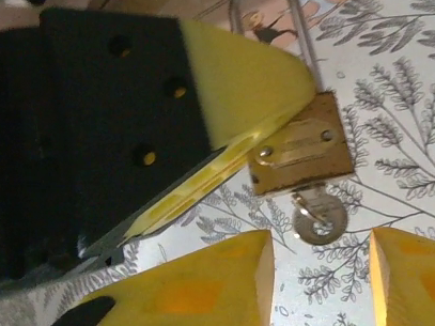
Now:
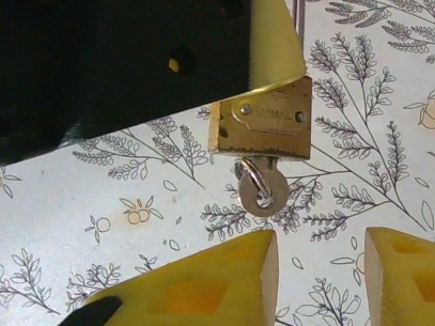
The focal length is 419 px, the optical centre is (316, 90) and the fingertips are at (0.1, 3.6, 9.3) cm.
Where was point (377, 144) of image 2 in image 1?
out of view
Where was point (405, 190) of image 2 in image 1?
out of view
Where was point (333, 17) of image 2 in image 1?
[367, 50]
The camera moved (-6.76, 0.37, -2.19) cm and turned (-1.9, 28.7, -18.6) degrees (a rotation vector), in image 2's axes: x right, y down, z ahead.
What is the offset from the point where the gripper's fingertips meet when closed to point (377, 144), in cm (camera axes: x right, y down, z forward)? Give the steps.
In image 1: out of view, so can't triangulate
Estimated depth ≈ 17.6 cm
Right of the camera = (x - centre x) × depth / focal length = (377 - 316) × 17.6 / 419 = 2.6 cm
Down from the camera = (y - centre y) × depth / focal length = (144 - 90) × 17.6 / 419 = 2.3 cm
Offset = (right, down, depth) - fingertips = (2.6, 2.3, 17.6) - (0.1, 3.6, 9.3) = (2.5, -1.3, 8.3) cm
Between the fingers? no
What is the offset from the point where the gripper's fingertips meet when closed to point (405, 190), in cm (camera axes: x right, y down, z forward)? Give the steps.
In image 1: out of view, so can't triangulate
Estimated depth ≈ 17.2 cm
Right of the camera = (x - centre x) × depth / focal length = (405 - 316) × 17.2 / 419 = 3.7 cm
Down from the camera = (y - centre y) × depth / focal length = (190 - 90) × 17.2 / 419 = 4.1 cm
Offset = (right, down, depth) - fingertips = (3.7, 4.1, 17.2) - (0.1, 3.6, 9.3) = (3.6, 0.5, 7.9) cm
Between the fingers? no
